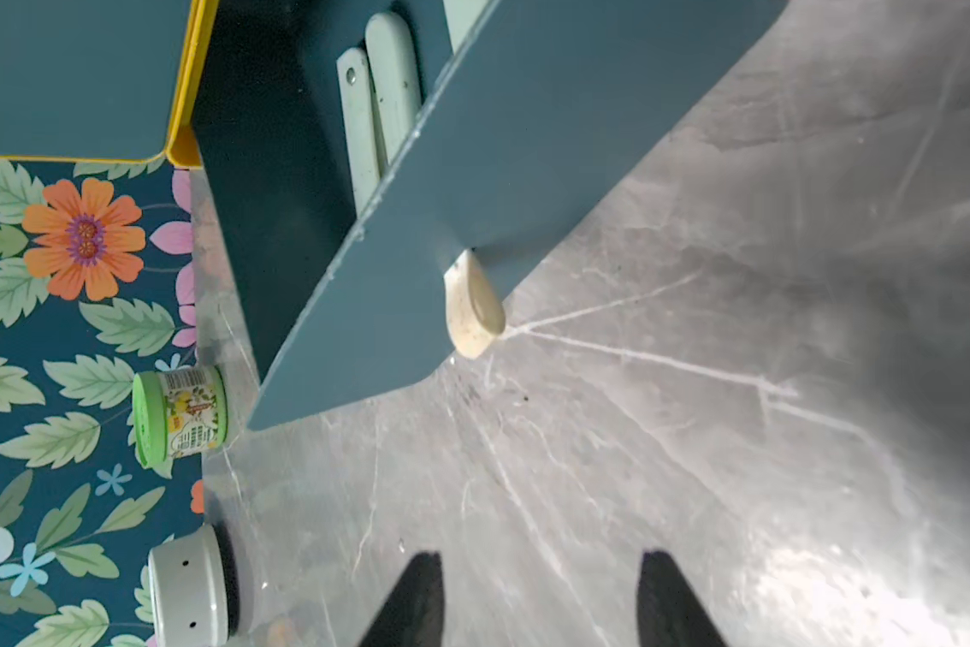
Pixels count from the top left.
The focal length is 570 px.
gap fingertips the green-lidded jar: 430 millimeters
